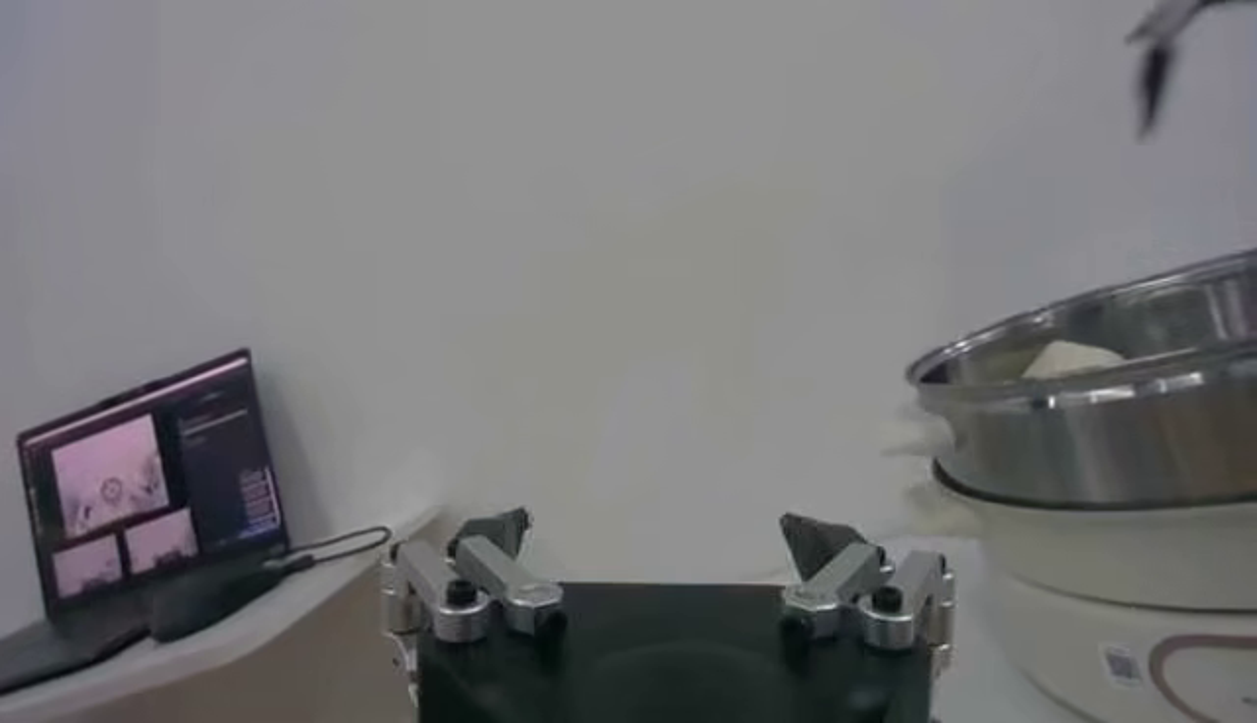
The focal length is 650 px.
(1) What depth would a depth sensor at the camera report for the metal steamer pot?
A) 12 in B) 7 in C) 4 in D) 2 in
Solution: A
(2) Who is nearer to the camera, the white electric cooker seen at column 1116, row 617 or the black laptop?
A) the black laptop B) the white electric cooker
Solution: B
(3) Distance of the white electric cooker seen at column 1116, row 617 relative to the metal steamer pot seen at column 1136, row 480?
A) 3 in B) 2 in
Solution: A
